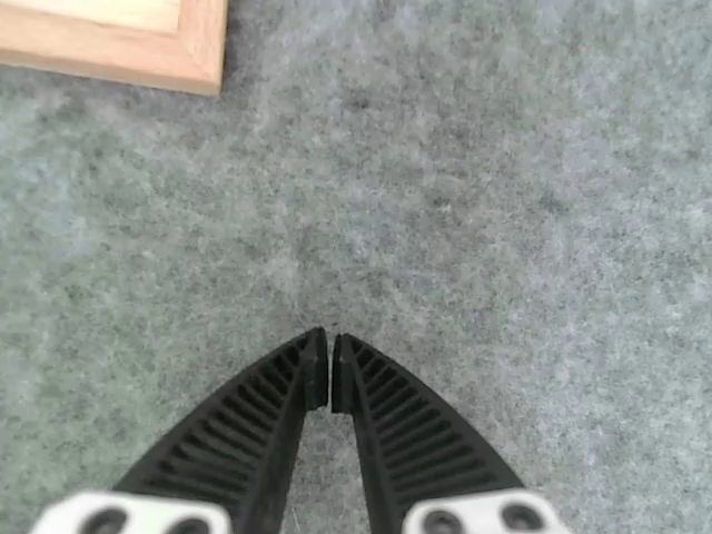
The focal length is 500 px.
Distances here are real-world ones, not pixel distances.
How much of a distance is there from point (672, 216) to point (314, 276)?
0.12m

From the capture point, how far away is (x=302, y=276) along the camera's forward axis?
133 millimetres

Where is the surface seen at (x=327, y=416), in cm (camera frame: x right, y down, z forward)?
(-1.1, 4.0, 13.4)

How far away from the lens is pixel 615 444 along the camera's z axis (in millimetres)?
158

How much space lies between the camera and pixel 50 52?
0.361 ft

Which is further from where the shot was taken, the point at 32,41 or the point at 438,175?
the point at 438,175

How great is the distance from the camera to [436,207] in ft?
0.47

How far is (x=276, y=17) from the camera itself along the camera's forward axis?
0.430 ft

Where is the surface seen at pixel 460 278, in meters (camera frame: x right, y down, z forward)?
(0.027, 0.003, 0.145)

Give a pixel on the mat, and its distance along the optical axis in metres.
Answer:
(478,189), 0.146 metres

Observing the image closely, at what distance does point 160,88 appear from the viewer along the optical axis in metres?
0.12

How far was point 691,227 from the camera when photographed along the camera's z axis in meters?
0.17

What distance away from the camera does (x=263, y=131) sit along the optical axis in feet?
0.43

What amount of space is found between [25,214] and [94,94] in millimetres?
32

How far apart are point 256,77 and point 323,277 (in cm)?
5.5

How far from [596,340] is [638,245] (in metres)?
0.03

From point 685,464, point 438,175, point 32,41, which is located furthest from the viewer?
point 685,464

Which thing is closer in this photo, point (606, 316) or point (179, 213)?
point (179, 213)
